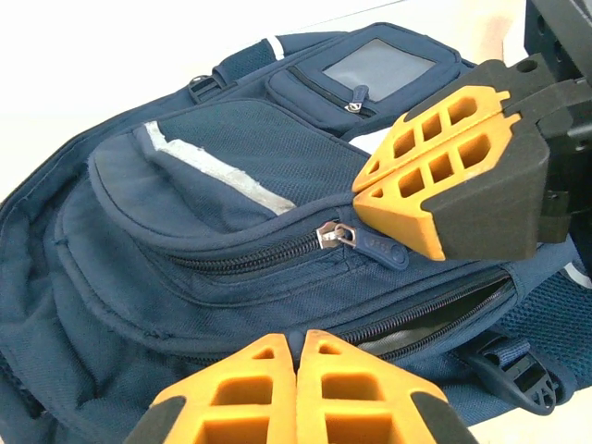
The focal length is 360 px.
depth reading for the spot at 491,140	11.0 cm
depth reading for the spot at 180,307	15.9 cm
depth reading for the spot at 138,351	18.3 cm
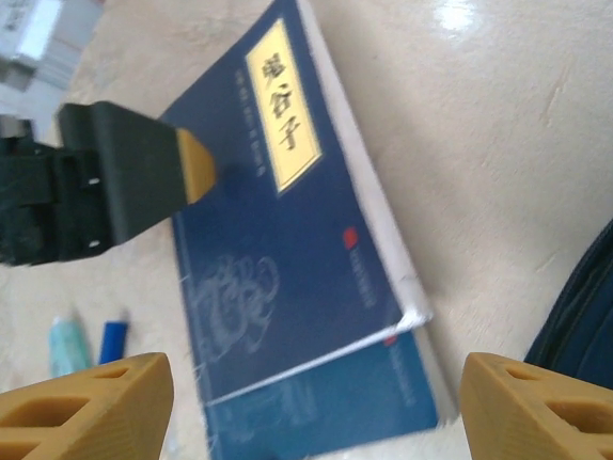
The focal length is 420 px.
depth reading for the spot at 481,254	16.2 cm
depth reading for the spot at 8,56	18.1 cm
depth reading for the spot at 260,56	22.1 cm
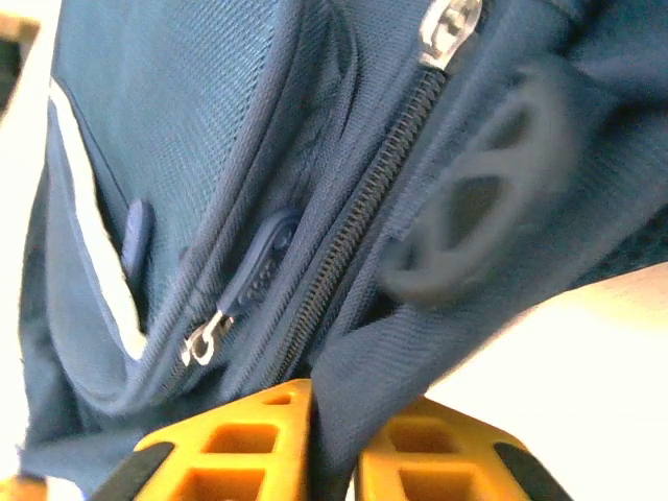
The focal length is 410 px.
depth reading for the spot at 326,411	7.3 cm
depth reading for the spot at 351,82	8.8 cm
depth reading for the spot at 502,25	6.8 cm
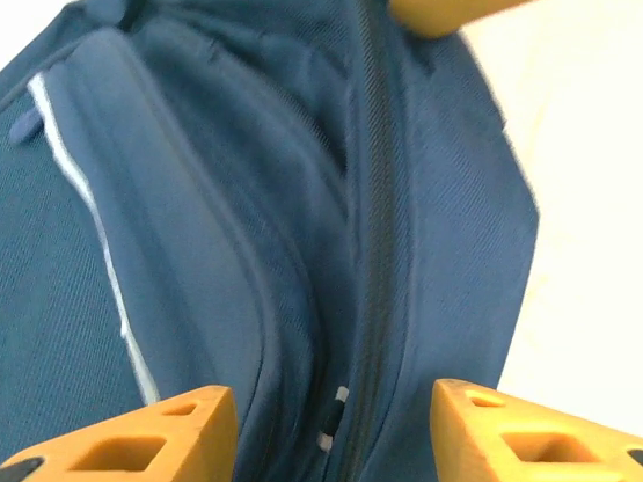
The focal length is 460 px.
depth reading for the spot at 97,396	15.7 cm
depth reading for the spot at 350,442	10.4 cm
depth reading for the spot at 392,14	10.0 cm
